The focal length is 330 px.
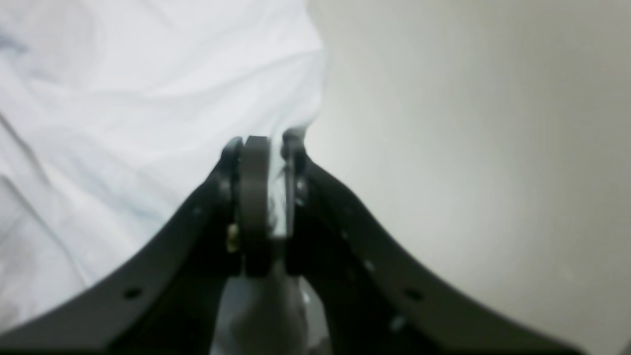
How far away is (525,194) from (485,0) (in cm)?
13.0

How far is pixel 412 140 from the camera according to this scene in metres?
0.21

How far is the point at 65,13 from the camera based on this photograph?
17.6 centimetres

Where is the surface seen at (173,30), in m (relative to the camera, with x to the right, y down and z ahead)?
(-0.078, -0.081, 0.175)

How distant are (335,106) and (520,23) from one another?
138 millimetres

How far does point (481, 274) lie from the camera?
20.7 cm

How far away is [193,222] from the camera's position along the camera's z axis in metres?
0.08

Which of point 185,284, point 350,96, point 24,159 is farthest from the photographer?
point 350,96

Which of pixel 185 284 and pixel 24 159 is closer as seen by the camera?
pixel 185 284

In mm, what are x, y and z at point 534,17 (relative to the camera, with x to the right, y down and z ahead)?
(145, -107, 229)

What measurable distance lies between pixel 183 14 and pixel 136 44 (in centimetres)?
3.1

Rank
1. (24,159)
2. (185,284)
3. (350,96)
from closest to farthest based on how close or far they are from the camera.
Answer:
(185,284)
(24,159)
(350,96)

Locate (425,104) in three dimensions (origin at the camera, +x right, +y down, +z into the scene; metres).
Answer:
(0.069, -0.046, 0.213)

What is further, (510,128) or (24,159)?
(510,128)

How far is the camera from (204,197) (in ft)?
0.28

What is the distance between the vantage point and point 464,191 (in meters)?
0.21

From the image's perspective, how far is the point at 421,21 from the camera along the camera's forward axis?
21.8 centimetres

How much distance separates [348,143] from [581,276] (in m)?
0.17

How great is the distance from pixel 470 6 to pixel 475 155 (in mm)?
99

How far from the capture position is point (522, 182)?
0.22m

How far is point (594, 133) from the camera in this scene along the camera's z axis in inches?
8.95

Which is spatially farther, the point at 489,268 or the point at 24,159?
the point at 489,268

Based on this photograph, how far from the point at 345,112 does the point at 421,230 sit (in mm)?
85
